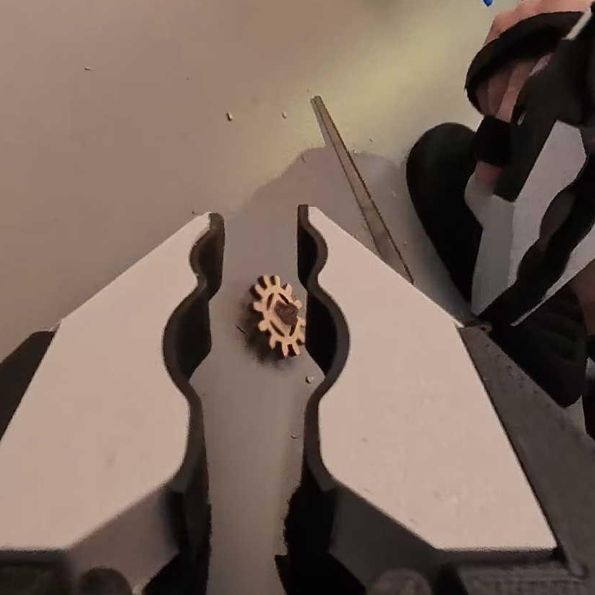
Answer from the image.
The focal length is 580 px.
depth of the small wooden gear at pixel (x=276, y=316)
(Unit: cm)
20.1 cm

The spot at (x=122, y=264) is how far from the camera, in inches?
6.6 in

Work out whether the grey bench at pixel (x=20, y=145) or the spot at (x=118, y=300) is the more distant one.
the grey bench at pixel (x=20, y=145)

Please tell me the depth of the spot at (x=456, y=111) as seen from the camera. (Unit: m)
0.444 m

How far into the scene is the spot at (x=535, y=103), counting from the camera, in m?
0.255 m

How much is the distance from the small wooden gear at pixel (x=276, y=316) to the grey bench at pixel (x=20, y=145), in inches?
3.8 in

